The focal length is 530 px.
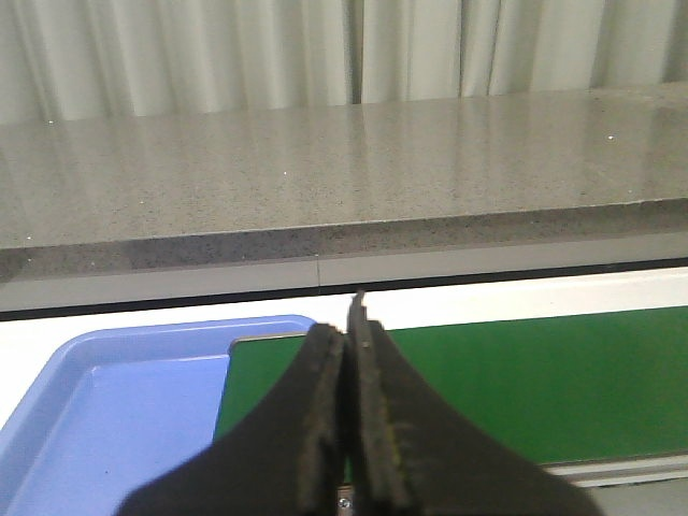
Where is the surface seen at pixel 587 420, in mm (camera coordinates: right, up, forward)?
(162, -125, 356)

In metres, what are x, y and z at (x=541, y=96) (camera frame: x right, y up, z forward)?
(0.423, 0.298, 1.144)

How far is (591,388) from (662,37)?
1060 mm

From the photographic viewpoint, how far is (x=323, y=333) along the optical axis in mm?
108

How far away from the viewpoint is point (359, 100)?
118.4 centimetres

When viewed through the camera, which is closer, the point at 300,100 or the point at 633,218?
the point at 633,218

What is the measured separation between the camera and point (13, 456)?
1.351 ft

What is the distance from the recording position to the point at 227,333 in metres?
0.535

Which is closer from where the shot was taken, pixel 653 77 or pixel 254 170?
pixel 254 170

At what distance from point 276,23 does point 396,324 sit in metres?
0.741

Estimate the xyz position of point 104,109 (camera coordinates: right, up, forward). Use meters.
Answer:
(-0.530, 0.276, 1.173)

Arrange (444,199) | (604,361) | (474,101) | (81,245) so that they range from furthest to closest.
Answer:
1. (474,101)
2. (444,199)
3. (81,245)
4. (604,361)

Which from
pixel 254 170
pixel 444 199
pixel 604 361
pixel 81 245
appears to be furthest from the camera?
pixel 254 170

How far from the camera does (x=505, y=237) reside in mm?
615

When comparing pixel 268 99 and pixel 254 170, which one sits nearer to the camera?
pixel 254 170

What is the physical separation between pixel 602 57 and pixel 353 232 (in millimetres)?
901

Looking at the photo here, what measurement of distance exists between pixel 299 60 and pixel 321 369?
112.0cm

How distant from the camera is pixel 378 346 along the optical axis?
0.330 ft

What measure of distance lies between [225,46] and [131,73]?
0.668 feet

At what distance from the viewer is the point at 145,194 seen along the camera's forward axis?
0.716 metres

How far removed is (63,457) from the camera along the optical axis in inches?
17.14

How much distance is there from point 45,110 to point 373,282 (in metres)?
0.928

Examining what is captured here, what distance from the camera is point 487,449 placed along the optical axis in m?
0.068
